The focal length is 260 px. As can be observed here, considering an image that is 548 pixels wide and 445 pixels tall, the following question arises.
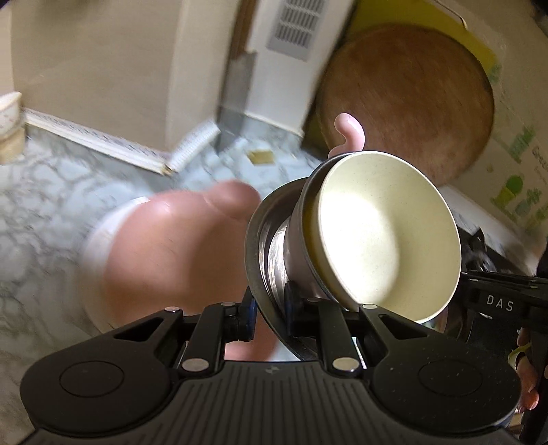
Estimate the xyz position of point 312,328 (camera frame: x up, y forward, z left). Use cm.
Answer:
(-4.0, 9.6, -1.6)

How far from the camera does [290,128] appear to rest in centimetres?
50.6

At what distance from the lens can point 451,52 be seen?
28.5 cm

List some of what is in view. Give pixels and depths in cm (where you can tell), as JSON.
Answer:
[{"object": "smaller grey metal bowl", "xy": [298, 233]}, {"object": "pink curved handle", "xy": [349, 131], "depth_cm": 17.1}, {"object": "cream speckled round bowl", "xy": [383, 236], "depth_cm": 17.2}, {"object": "wide dark-rimmed stainless steel bowl", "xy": [260, 239], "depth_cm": 14.8}, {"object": "white-grey marble bench", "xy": [51, 191], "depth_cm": 30.9}, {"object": "round brown wooden cutting board", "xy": [407, 102], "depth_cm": 38.9}]

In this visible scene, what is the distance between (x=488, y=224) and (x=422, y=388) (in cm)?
90.9

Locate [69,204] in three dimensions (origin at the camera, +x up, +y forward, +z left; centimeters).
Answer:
(3.7, 30.8, 31.3)

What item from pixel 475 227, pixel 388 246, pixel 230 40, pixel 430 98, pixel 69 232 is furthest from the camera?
pixel 475 227

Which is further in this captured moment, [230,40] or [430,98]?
[430,98]

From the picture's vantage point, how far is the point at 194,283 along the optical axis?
27.2cm

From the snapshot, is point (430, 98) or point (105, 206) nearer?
point (105, 206)

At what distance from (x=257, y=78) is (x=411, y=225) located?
1.385ft

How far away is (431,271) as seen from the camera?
151 mm

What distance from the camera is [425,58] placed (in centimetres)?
31.3

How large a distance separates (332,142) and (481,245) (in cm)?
45.1

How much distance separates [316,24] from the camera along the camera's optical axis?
0.342m

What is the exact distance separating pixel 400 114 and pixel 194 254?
1.433 ft

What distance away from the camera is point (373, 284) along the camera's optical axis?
162 millimetres

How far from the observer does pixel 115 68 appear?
0.238m
